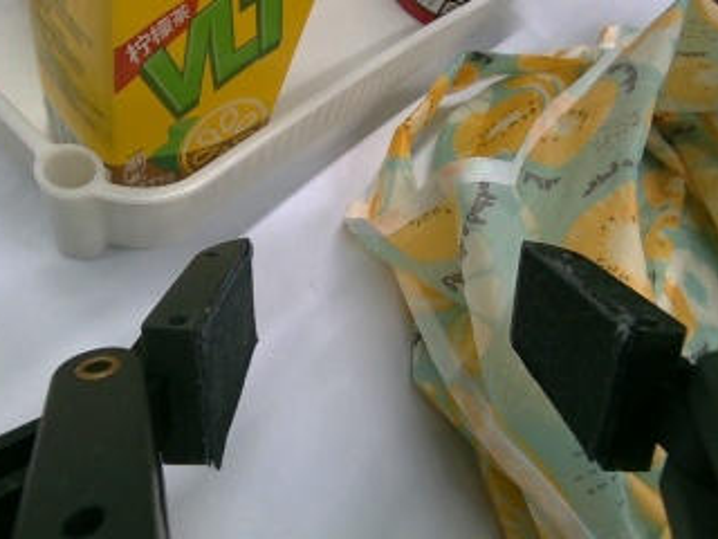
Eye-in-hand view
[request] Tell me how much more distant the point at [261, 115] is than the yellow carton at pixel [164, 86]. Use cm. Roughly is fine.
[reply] 4
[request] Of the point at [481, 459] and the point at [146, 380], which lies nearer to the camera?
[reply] point at [146, 380]
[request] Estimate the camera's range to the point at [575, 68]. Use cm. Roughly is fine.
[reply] 24
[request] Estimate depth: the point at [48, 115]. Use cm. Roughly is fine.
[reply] 16
